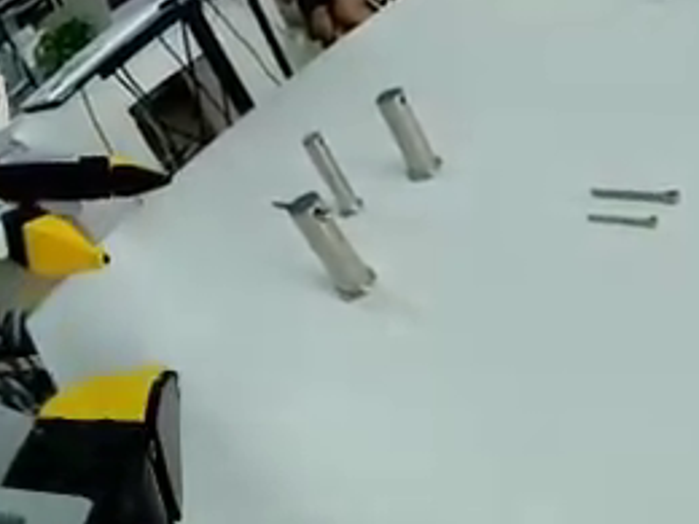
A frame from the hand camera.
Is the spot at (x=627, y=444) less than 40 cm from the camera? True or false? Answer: true
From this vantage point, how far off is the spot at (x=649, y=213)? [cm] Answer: 25.9 cm
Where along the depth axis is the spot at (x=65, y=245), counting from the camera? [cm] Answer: 25.0 cm
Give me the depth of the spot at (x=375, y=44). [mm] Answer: 683 mm
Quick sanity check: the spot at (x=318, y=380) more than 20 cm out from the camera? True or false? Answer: true
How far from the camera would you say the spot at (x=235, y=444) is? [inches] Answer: 11.3 in
